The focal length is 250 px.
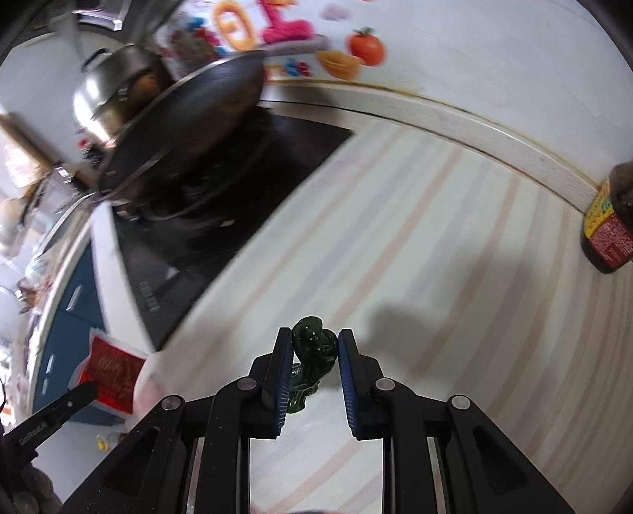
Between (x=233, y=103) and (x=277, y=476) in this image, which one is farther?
(x=233, y=103)

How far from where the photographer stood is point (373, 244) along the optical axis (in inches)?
9.36

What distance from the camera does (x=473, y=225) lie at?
216 mm

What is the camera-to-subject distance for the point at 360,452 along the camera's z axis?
15.3 cm

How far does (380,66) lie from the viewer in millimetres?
268

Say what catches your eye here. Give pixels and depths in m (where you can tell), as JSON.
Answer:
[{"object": "wrinkled green pepper", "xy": [313, 358], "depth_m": 0.115}, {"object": "brown sauce bottle", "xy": [614, 227]}]

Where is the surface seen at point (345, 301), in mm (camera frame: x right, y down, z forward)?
(26, 39, 219)

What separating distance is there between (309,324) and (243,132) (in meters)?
0.248

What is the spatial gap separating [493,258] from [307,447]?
239 millimetres

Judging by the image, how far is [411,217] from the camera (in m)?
0.240

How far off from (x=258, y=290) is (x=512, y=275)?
0.828 feet

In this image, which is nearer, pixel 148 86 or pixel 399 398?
pixel 399 398

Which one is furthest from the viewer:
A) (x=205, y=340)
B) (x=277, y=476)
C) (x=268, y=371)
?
(x=205, y=340)

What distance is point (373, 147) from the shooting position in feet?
1.001

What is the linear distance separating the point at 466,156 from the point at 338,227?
19.3cm

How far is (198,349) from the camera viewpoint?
0.777ft

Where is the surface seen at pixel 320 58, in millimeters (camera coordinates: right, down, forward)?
(7, -326, 315)

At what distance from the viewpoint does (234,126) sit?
0.772ft
